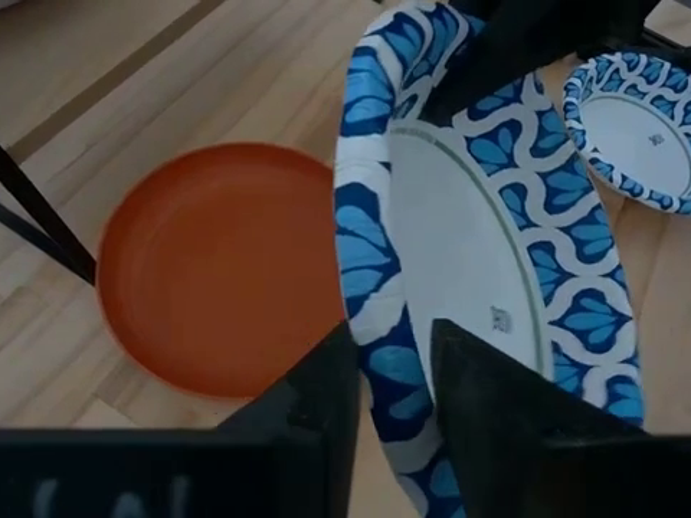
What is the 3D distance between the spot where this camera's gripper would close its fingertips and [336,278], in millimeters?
249

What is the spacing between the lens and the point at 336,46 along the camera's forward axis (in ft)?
1.544

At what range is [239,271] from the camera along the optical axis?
1.146 ft

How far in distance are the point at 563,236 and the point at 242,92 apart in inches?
12.79

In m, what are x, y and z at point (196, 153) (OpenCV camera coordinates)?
(-0.114, -0.081, 0.361)

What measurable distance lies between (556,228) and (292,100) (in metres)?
0.296

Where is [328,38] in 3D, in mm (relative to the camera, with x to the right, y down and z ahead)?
(-17, -225, 475)

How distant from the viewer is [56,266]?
1.121 ft

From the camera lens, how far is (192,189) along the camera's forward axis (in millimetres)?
365

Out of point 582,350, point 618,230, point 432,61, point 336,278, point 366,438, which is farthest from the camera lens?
point 618,230

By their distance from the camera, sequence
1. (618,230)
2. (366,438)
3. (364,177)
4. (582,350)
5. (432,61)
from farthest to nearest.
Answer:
(618,230) > (366,438) > (582,350) > (432,61) > (364,177)

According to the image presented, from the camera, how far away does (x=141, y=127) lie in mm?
400

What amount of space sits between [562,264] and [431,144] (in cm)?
8.4

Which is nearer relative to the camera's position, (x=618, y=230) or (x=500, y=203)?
(x=500, y=203)

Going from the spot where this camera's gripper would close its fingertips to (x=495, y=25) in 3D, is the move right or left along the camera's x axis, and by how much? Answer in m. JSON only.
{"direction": "right", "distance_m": 0.039}

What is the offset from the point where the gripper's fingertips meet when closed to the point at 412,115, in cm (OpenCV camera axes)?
(1.2, -7.4, 6.7)

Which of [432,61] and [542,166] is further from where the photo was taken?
[542,166]

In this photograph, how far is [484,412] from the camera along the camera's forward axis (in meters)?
0.072

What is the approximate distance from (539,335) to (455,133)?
98 mm

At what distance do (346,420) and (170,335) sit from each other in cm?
26.9

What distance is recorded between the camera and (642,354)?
37.2 cm

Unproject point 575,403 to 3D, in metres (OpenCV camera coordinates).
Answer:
(0.033, 0.021, 0.065)

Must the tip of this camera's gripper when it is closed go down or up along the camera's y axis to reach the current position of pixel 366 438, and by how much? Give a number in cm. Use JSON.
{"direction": "down", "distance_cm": 10.4}

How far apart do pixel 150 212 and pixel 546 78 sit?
41.9 centimetres

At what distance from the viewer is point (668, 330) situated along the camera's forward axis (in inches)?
15.13

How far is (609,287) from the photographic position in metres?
0.205

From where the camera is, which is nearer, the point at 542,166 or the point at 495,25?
the point at 495,25
